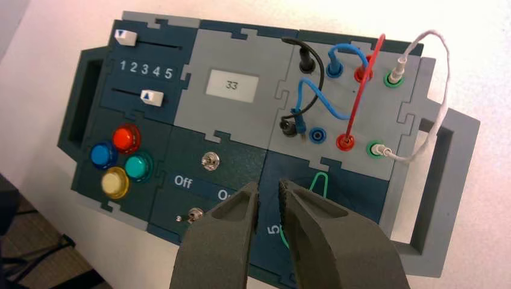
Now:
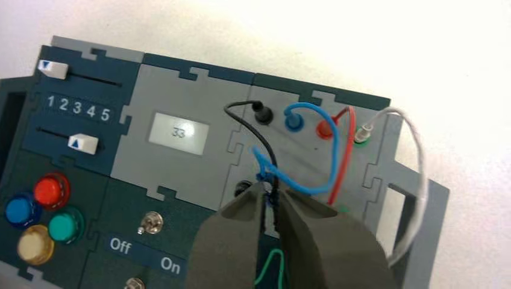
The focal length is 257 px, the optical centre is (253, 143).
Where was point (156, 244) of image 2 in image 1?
[214, 179]
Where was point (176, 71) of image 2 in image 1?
[229, 33]
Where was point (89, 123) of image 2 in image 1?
[155, 81]
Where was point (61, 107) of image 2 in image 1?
[132, 69]
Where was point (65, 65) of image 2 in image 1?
[135, 34]
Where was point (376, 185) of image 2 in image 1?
[409, 120]
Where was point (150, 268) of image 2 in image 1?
[209, 199]
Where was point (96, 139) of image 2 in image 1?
[162, 93]
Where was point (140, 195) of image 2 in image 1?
[200, 139]
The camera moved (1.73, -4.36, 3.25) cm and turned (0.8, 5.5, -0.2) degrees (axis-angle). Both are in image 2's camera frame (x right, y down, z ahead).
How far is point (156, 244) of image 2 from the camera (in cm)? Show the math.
Match in image 1: (214, 179)
Lens distortion: small
Corrected for the turn = (214, 179) rotated by (-0.8, -5.5, 0.2) degrees = (188, 183)
Parallax in y = 183 - 244 = -61 px
Pixels from centre = 183 - 143 = 40 px
Depth = (focal length * move down - pixels from centre * move ahead) / parallax = (257 * (-4.36) - 40 * 3.25) / (-61) = (-1120.52 - 130) / (-61) = -1250.52 / (-61) = 20.5 cm
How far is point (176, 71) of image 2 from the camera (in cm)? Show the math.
Match in image 1: (229, 33)
Lens distortion: small
Corrected for the turn = (229, 33) rotated by (-0.8, -5.5, 0.2) degrees = (204, 36)
Parallax in y = 36 - 71 = -35 px
Pixels from centre = 36 - 143 = -107 px
Depth = (focal length * move down - pixels from centre * move ahead) / parallax = (257 * (-4.36) - (-107) * 3.25) / (-35) = (-1120.52 - (-347.75)) / (-35) = -772.77 / (-35) = 22.1 cm
